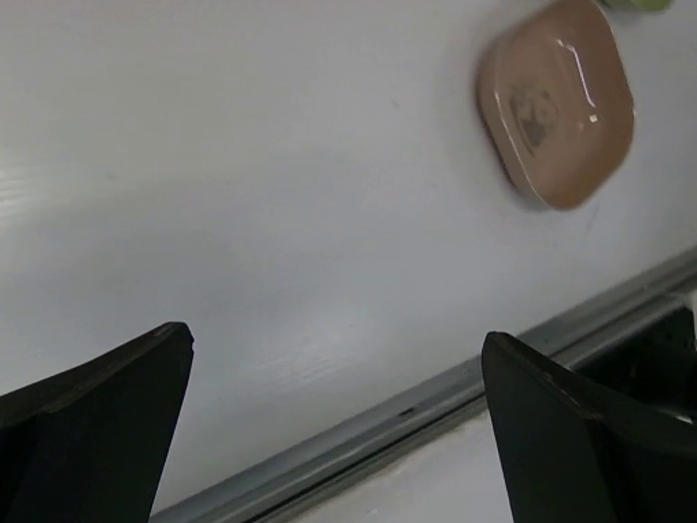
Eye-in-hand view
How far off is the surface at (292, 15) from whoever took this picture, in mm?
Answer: 324 millimeters.
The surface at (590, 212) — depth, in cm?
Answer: 48.2 centimeters.
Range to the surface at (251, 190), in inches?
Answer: 12.4 inches.
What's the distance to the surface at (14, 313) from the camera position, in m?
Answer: 0.258 meters.
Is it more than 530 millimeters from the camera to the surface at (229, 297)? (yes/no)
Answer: No.
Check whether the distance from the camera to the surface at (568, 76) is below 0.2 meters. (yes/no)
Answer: No.
